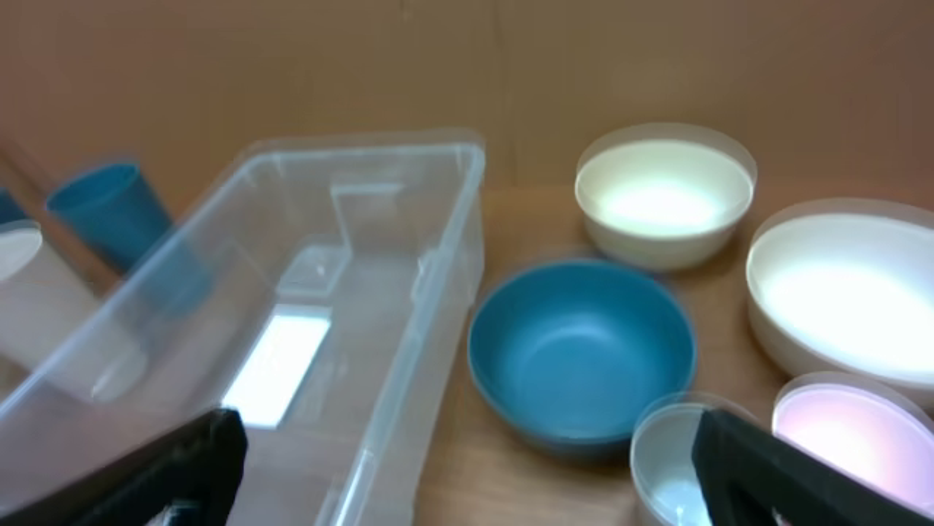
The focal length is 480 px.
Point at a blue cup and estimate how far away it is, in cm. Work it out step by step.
Pixel: (105, 203)
Endpoints: (112, 263), (161, 208)
Size in the image = sqrt((161 - 112)**2 + (263 - 208)**2) = 74 px
Physical size ~ 7.6 cm
Distance from the camera = focal length * physical size / size in the image = 480 * 7.6 / 74 = 49.3 cm
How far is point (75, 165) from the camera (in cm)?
81.6
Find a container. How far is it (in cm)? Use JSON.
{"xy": [332, 234], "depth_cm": 57.8}
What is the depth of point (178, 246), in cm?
43.0
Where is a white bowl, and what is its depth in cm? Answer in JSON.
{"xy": [666, 174], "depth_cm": 52.8}
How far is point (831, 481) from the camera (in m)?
0.06
